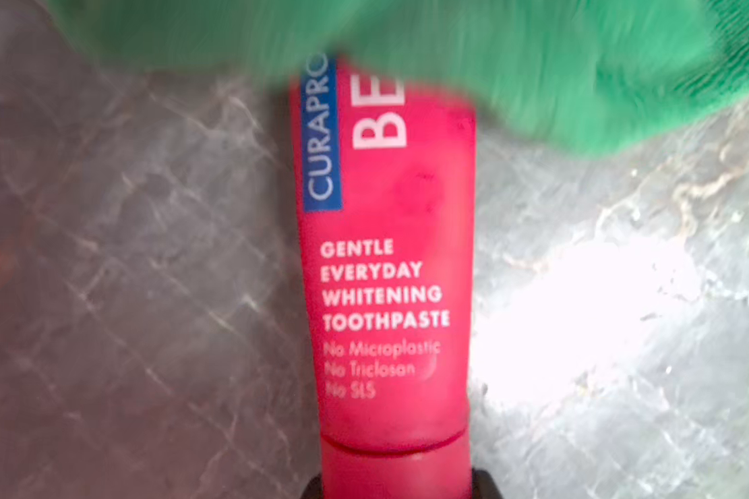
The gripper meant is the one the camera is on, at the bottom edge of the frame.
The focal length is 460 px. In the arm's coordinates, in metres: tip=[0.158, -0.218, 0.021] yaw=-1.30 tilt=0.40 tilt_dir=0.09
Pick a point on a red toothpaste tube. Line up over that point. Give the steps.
Red toothpaste tube: at (387, 286)
Going straight down, the gripper lands at: (399, 495)
Error right in the picture: about -0.003 m
Error up in the picture: about 0.043 m
Picture right, in the arm's axes = (cos(yaw), sin(yaw)) = (cos(-1.30), sin(-1.30)) = (0.267, -0.964)
Picture up, in the arm's axes = (-sin(yaw), cos(yaw)) = (0.964, 0.267)
Move = error right * picture right + error up * picture up = -0.003 * (0.267, -0.964) + 0.043 * (0.964, 0.267) = (0.041, 0.014) m
Goal = tip + move = (0.158, -0.218) + (0.041, 0.014) = (0.199, -0.204) m
Distance to move = sqrt(0.041^2 + 0.014^2) = 0.043 m
Lined up already (within 0.02 m)? 0.043 >= 0.02, so no
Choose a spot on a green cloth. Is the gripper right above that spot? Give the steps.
Green cloth: at (562, 47)
Going straight down, the gripper lands at: (399, 495)
Error right in the picture: about 0.032 m
Error up in the picture: about 0.086 m
Picture right, in the arm's axes = (cos(yaw), sin(yaw)) = (cos(-1.30), sin(-1.30)) = (0.267, -0.964)
Picture up, in the arm's axes = (-sin(yaw), cos(yaw)) = (0.964, 0.267)
Move = error right * picture right + error up * picture up = 0.032 * (0.267, -0.964) + 0.086 * (0.964, 0.267) = (0.091, -0.008) m
Goal = tip + move = (0.158, -0.218) + (0.091, -0.008) = (0.249, -0.226) m
Distance to move = sqrt(0.091^2 + (-0.008)^2) = 0.091 m
Lined up (within 0.02 m)? 0.091 >= 0.02, so no
